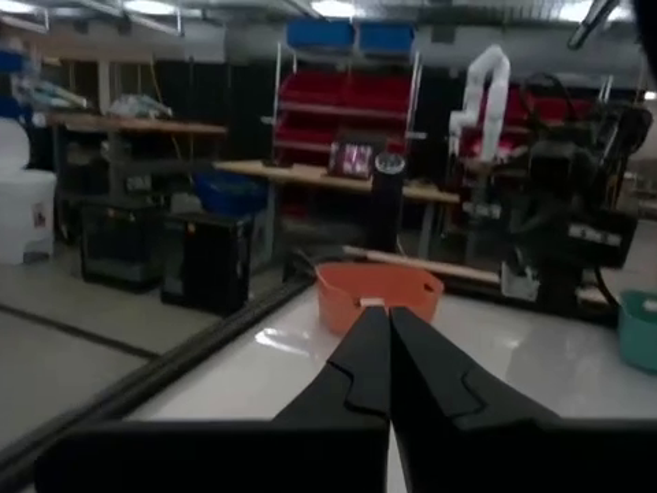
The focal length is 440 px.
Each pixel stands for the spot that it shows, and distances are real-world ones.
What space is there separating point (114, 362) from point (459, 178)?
2.193 m

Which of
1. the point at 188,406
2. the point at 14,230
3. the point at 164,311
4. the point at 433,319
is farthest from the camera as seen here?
the point at 14,230

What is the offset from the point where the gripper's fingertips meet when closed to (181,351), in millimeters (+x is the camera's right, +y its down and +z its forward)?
(-159, 83, 331)

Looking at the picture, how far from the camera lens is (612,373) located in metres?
0.494

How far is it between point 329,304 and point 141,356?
177.9 centimetres

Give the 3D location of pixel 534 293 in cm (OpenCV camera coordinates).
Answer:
(32.5, 7.5, 68.6)

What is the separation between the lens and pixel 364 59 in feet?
12.613

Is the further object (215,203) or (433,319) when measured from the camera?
(215,203)

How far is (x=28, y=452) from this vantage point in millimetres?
295

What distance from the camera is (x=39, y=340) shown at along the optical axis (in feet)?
6.981

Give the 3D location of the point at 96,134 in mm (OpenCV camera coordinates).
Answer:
(-1913, -921, 3715)

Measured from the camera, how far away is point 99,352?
81.17 inches

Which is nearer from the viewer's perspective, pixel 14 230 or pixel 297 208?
pixel 14 230

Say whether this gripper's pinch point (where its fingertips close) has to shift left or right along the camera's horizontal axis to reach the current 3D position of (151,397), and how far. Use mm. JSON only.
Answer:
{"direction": "left", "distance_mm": 167}

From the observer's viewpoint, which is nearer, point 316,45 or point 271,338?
point 271,338

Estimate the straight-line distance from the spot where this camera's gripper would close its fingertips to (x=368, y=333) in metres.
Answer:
0.022

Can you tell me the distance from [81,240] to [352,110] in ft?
7.622

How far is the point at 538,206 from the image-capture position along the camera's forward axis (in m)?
0.481

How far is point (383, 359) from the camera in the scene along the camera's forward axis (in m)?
0.076

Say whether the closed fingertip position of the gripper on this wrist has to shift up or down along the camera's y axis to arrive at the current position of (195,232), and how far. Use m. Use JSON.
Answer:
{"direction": "up", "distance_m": 0.101}

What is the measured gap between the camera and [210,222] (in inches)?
99.34

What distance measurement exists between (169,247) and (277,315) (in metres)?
2.216

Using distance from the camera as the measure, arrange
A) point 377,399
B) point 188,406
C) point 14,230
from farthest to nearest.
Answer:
point 14,230
point 188,406
point 377,399

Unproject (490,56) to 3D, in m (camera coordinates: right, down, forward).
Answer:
(0.914, -1.066, 2.459)

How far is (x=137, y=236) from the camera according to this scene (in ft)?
8.940

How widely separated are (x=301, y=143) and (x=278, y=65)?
72.9cm

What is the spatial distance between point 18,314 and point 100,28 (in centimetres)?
365.8
